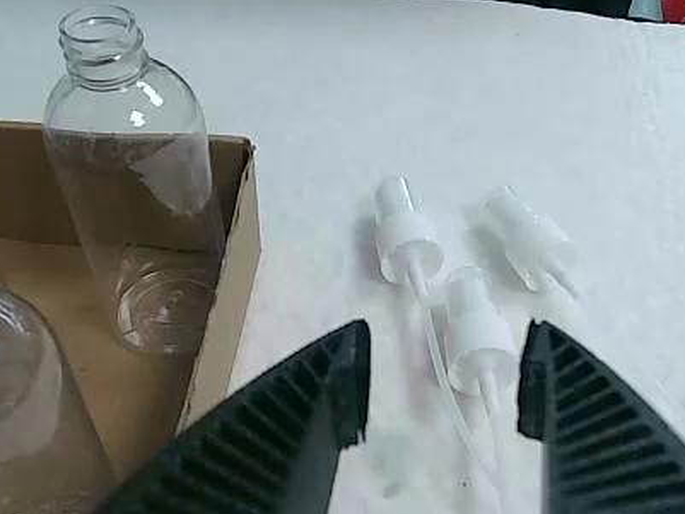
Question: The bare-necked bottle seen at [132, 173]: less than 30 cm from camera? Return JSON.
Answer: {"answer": true}

